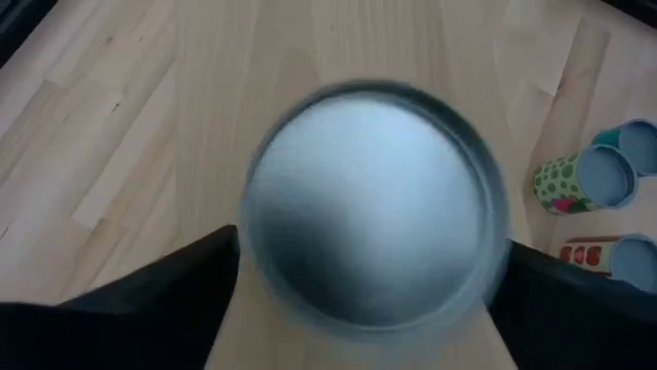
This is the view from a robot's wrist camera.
3D distance between the surface at [31, 119] and the surface at [165, 93]	12.0cm.
estimated depth of the surface at [570, 101]	39.7cm.
distance from camera to the surface at [165, 93]	32.8cm.
